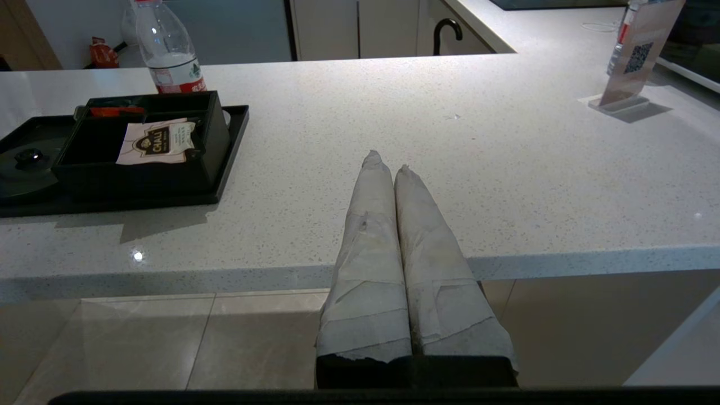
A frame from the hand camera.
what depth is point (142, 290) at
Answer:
approx. 375 millimetres
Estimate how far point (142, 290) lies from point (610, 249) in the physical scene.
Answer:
approx. 487 millimetres
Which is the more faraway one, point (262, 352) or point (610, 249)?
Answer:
point (262, 352)
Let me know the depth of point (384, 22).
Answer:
approx. 1919 millimetres
